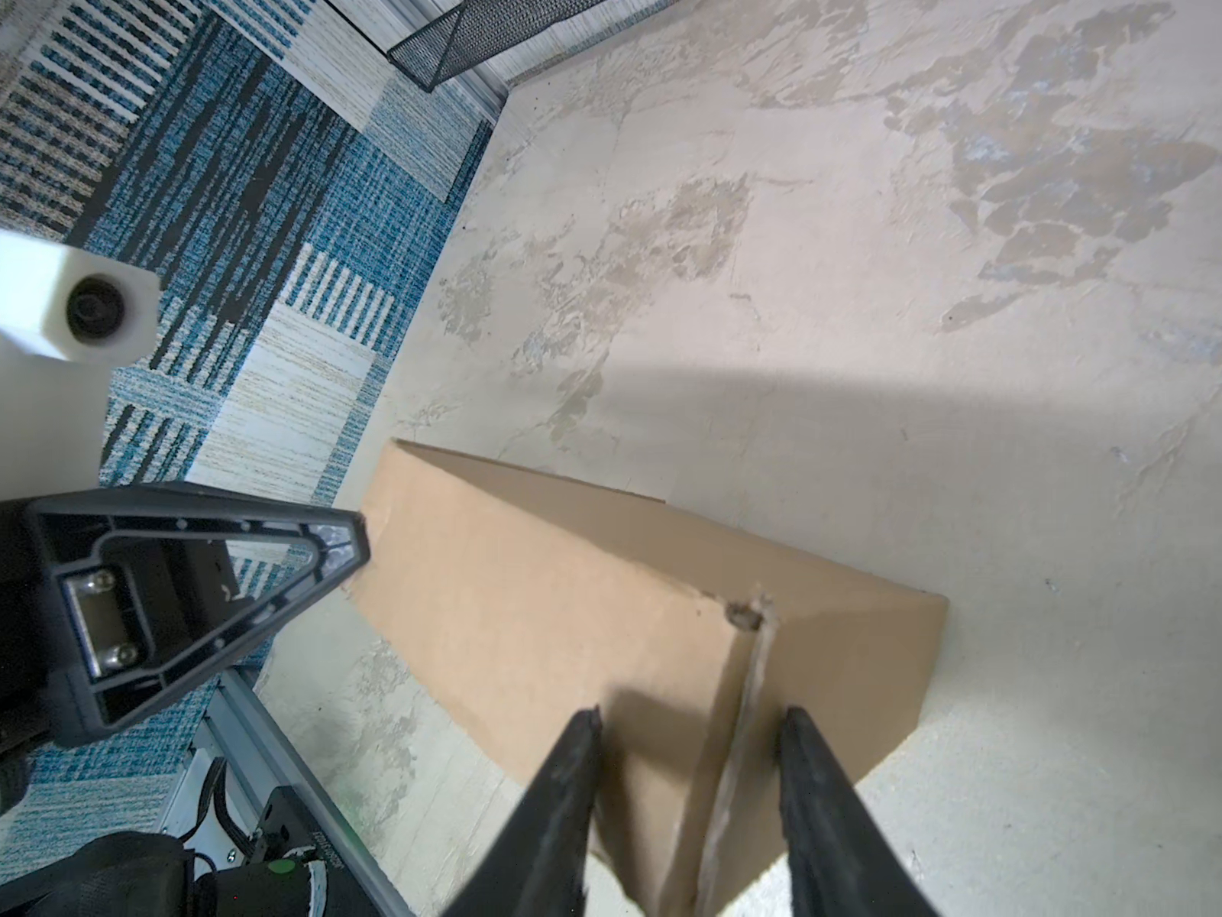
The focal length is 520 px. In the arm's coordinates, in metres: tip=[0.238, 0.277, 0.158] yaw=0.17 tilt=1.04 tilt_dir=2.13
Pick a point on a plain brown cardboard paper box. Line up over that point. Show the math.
Plain brown cardboard paper box: pixel (552, 597)
Going straight down, the gripper lands at: (683, 747)
Gap right in the image ≈ -0.028 m
Gap up in the image ≈ 0.026 m
Image right, in the arm's axes = (cos(yaw), sin(yaw)) = (cos(0.17), sin(0.17)) = (0.986, 0.169)
Image up, in the arm's axes = (-sin(yaw), cos(yaw)) = (-0.169, 0.986)
Move = gap right × image right + gap up × image up = -0.028 × (0.986, 0.169) + 0.026 × (-0.169, 0.986) = (-0.032, 0.021) m
Goal = tip + move = (0.238, 0.277) + (-0.032, 0.021) = (0.206, 0.298) m
Length of the move = √((-0.032)² + 0.021²) = 0.038 m
Lined up to begin with (within 0.02 m)? 0.038 ≥ 0.02, so no
